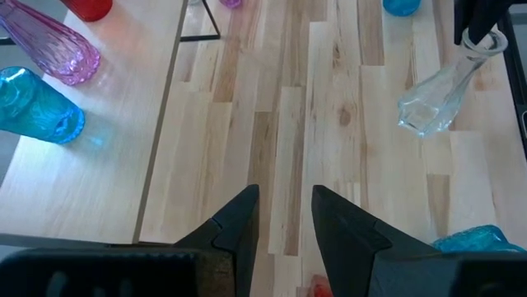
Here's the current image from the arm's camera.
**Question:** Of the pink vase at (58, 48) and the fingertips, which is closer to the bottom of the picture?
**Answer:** the fingertips

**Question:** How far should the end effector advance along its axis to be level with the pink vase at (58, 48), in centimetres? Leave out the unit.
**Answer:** 25.6

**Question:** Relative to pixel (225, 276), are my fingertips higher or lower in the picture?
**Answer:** higher

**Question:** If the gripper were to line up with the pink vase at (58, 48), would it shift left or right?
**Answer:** left

